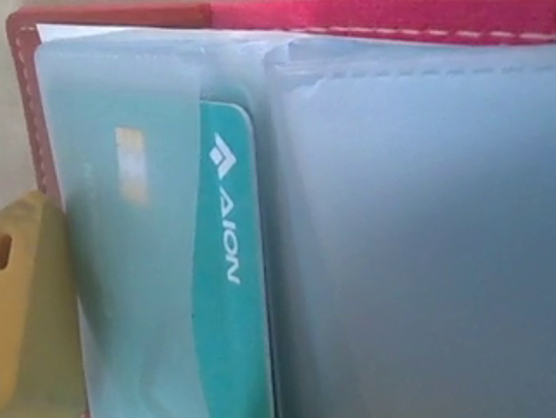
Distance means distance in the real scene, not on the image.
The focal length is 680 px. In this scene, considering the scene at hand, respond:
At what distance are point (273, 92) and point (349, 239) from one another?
18 millimetres

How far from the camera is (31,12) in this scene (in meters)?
0.115

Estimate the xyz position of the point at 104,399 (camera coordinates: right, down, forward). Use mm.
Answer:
(-32, 35, 124)

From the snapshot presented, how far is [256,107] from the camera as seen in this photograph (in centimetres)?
7.8

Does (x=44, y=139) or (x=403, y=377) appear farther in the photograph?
(x=44, y=139)

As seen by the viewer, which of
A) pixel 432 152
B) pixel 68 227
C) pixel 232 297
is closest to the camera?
pixel 432 152

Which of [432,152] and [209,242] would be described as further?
[209,242]

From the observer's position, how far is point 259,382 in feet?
0.293

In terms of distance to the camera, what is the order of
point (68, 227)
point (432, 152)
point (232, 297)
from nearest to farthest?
point (432, 152) → point (232, 297) → point (68, 227)

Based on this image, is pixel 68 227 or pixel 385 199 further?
pixel 68 227

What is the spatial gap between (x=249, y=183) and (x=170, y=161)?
15mm

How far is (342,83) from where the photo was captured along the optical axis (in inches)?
2.70

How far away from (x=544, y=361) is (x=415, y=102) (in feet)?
0.086

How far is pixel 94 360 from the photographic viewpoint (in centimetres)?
12.2

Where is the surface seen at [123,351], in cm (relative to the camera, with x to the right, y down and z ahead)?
(-2.6, 2.4, 11.3)

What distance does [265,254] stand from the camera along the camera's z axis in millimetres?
84

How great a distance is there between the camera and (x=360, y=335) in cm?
7.8

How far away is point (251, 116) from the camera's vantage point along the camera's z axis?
3.11 inches

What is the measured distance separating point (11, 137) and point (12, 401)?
7.1cm

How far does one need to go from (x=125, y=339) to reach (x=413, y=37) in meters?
0.072

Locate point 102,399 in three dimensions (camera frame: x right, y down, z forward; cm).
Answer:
(-3.3, 3.5, 12.4)

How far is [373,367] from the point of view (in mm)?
77
